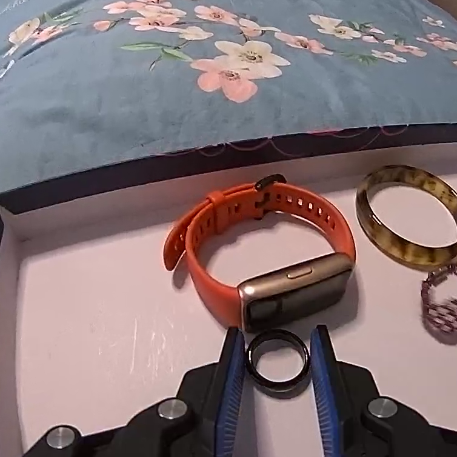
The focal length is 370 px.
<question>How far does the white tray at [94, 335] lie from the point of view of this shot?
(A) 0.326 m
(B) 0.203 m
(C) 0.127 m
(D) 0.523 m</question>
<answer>(C) 0.127 m</answer>
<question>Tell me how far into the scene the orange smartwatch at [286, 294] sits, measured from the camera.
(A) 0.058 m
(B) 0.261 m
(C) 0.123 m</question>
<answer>(C) 0.123 m</answer>
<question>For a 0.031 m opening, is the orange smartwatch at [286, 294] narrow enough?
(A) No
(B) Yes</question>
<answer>(A) No</answer>
